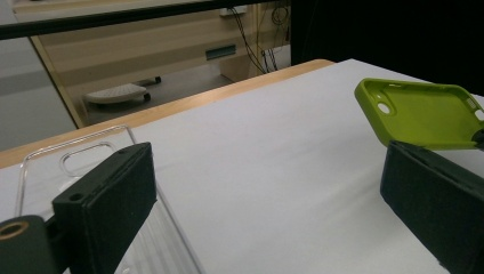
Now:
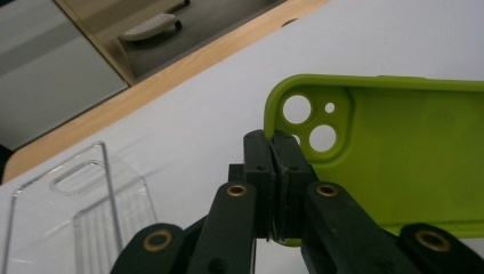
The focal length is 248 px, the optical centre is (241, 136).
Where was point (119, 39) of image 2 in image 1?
[83, 99]
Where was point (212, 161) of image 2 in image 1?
[212, 163]
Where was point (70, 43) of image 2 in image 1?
[37, 90]
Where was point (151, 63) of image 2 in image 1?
hidden
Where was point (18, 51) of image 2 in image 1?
out of view
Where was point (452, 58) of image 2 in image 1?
hidden
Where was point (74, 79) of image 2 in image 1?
[26, 125]
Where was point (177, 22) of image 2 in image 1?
[147, 94]
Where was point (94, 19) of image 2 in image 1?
[70, 74]
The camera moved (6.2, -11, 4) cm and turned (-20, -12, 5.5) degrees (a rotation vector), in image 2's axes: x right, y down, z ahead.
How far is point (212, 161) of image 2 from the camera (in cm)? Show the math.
Same point in image 1: (212, 163)
Lens distortion: small
With the camera's turn undone = (212, 163) rotated by (20, 12, -5.5) degrees = (263, 75)
Parallax in y = 75 - 161 = -86 px
Pixels from centre = 75 - 136 = -61 px
Depth = (focal length * move down - pixels from centre * move ahead) / parallax = (248 * (-11) - (-61) * 4) / (-86) = (-2728 - (-244)) / (-86) = -2484 / (-86) = 28.9 cm
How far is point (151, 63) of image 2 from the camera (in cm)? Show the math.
Same point in image 1: hidden, so can't triangulate
Depth by eye ≈ 168.7 cm
